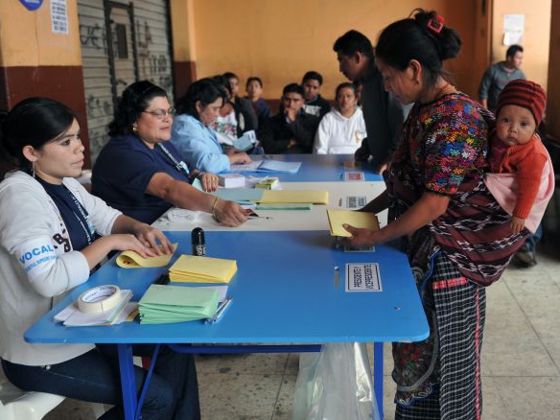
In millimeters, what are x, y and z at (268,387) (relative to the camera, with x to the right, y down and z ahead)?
(-50, 809, 2822)

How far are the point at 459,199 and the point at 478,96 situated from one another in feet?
20.8

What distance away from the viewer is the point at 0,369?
1.97 meters

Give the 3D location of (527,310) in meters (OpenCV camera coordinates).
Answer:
(1.43, 0.58, 3.59)

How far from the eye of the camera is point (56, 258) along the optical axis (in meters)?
1.68

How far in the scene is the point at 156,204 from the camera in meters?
2.80

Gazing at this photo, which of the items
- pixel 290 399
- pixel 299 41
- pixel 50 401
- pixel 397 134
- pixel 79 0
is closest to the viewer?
pixel 50 401

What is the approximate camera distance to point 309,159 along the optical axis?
420 cm

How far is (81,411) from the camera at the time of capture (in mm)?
2638

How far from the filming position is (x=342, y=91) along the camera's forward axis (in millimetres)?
5137

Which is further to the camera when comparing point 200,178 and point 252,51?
point 252,51

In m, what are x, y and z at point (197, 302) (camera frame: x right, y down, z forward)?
(-0.21, 0.23, 1.57)

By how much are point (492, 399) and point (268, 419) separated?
38.0 inches

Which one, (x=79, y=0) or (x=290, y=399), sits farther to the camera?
(x=79, y=0)

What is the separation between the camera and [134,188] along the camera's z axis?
261 centimetres

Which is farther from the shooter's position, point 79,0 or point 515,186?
point 79,0

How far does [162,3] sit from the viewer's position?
26.8ft

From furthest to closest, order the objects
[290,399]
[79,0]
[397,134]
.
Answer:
[79,0] → [397,134] → [290,399]

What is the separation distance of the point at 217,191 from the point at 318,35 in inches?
239

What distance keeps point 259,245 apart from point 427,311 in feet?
2.01

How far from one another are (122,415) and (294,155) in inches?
110

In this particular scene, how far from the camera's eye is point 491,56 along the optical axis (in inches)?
312

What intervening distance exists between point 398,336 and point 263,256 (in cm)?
70
